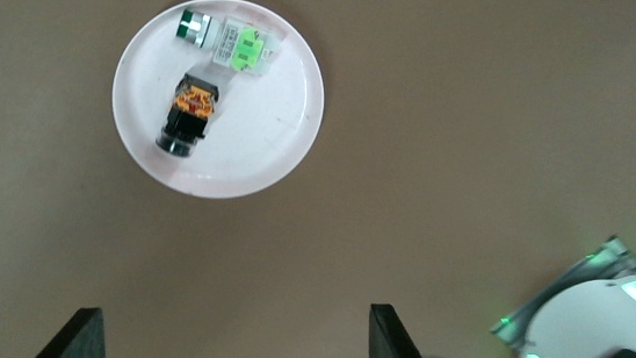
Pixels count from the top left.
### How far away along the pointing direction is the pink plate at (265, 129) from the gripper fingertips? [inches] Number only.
10.6

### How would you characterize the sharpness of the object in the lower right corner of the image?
Somewhat blurred

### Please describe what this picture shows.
A pale plate holding two small push-button or switch-like components rests on a plain brown surface, with dark gripper fingers at the bottom edge and a partly visible white object with green lights at the lower right.

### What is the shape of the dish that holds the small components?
Round

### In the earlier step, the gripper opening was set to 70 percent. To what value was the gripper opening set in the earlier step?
70 percent

